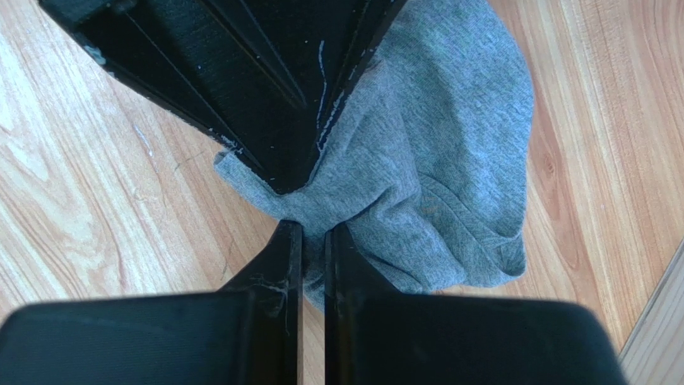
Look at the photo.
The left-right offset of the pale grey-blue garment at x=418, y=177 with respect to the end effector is 37 mm right.
